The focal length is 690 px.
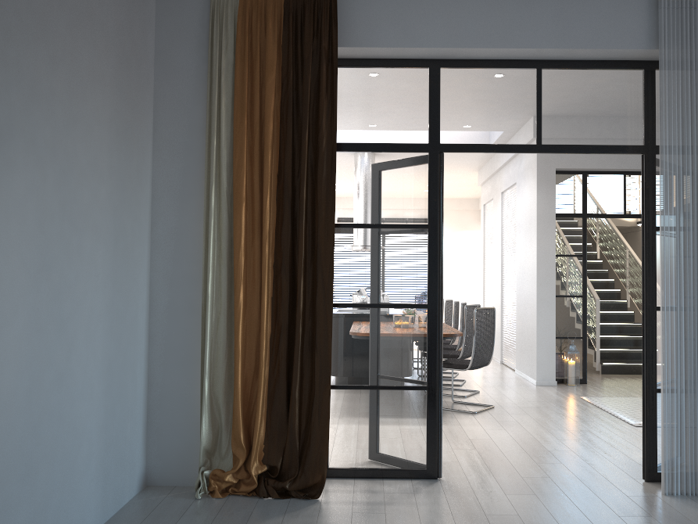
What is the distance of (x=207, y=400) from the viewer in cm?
411

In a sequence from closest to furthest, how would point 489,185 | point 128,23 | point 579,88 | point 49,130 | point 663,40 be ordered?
point 49,130 → point 128,23 → point 663,40 → point 579,88 → point 489,185

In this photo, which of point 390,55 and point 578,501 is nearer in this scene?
point 578,501

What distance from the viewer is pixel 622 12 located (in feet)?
13.9

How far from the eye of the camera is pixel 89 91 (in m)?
3.34

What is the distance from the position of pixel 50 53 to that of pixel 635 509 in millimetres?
3738

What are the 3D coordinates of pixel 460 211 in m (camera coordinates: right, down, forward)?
(2.75, -1.24, 16.98)

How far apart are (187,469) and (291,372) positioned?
2.89ft

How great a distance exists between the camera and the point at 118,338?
3.76 metres

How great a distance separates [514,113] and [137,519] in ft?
10.8

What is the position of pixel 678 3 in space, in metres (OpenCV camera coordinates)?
(2.02, -1.59, 4.21)

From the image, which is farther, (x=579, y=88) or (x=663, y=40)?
(x=579, y=88)

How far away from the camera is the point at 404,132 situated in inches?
177

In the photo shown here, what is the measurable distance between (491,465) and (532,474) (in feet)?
1.02

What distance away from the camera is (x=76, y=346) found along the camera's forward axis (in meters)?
3.22

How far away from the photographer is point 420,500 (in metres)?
3.97

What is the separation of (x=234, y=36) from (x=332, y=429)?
2.54m

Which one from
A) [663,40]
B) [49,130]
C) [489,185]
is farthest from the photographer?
[489,185]

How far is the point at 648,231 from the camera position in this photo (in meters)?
4.41

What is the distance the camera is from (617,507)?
12.7 feet

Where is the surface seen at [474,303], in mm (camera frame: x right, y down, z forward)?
(3064, 1004, 16914)

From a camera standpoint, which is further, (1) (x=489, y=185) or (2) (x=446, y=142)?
(1) (x=489, y=185)

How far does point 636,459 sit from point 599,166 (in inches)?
182
